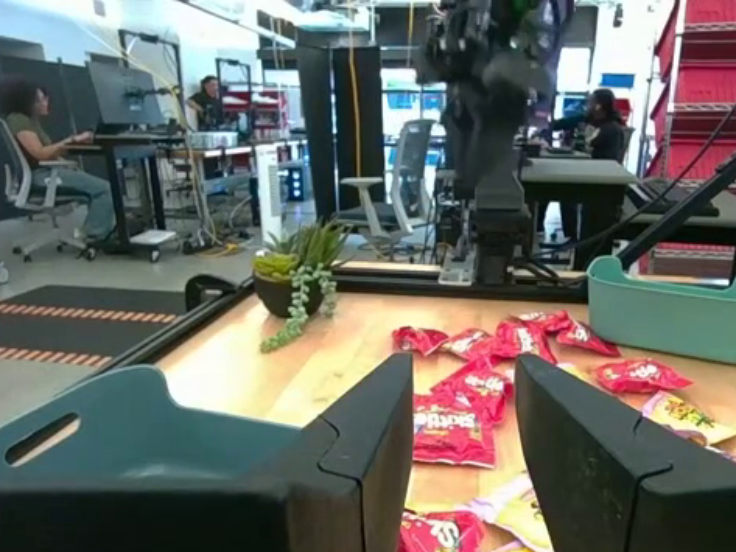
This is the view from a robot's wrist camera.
Which way, right or left in the camera view, would the red packet at <453, 429> need to slide to close the horizontal gap with the candy at <637, 375>?
Answer:
right
If the candy at <637, 375> were in the middle of the frame, which direction, left or right, would the camera turn to put the red packet at <453, 429> there instead?
Answer:
left
